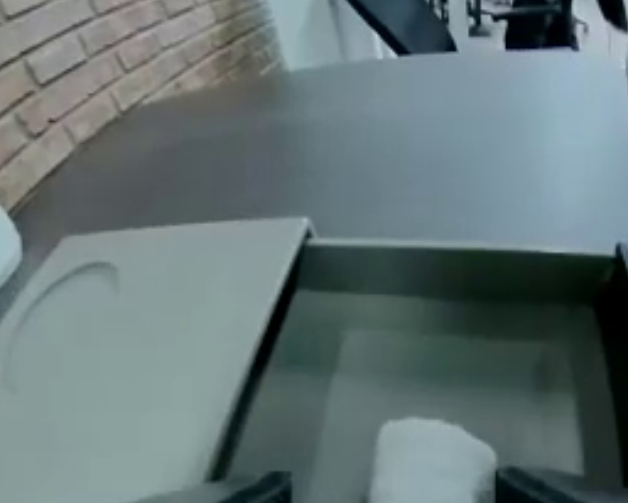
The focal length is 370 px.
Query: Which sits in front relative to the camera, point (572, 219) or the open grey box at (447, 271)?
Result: Pretty sure it's the open grey box at (447, 271).
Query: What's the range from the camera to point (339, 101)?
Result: It's roughly 407 mm from the lens.
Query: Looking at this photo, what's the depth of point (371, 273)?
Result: The depth is 172 mm.
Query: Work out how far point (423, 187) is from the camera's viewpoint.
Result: Close to 251 mm.
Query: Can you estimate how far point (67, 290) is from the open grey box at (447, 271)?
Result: Around 199 mm.
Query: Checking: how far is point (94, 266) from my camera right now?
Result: Depth: 202 mm.
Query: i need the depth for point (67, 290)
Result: That's 193 mm.
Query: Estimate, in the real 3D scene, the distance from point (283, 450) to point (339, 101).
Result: My estimate is 368 mm.
